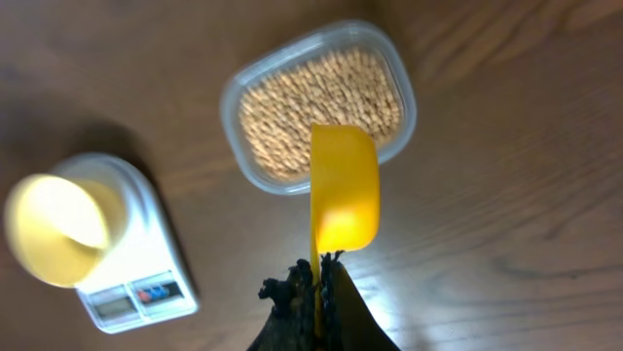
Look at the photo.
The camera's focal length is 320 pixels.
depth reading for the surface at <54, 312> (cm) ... 45
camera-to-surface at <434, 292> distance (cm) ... 33
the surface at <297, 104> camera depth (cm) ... 29
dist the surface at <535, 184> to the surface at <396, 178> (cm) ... 13
